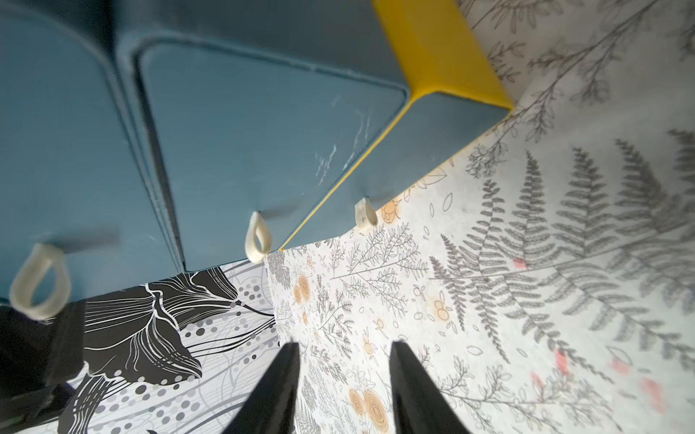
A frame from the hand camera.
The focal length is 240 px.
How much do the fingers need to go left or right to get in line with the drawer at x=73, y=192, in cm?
7.5 centimetres left.
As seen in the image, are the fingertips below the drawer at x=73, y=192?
Yes.
